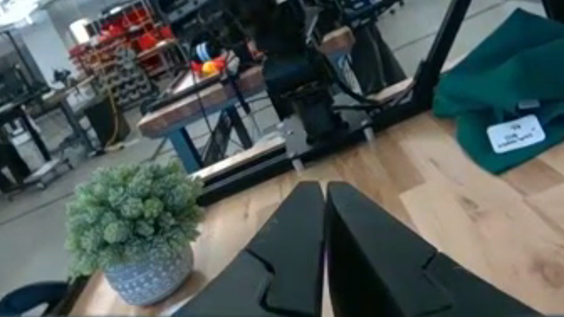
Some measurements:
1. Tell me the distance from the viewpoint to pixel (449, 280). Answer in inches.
2.7 inches.
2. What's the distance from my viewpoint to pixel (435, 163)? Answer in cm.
59.2 centimeters.
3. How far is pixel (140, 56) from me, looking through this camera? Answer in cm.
501.7 centimeters.
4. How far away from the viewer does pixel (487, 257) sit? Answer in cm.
41.4 centimeters.
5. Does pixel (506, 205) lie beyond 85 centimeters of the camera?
No.
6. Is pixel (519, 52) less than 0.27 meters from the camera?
No.
